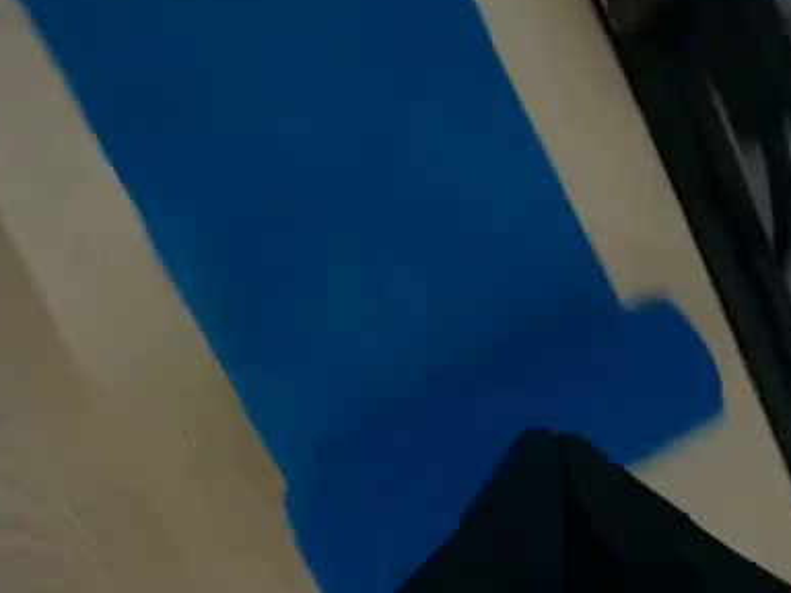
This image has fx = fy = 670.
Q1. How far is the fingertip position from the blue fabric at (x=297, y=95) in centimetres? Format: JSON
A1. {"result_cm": 11.8}

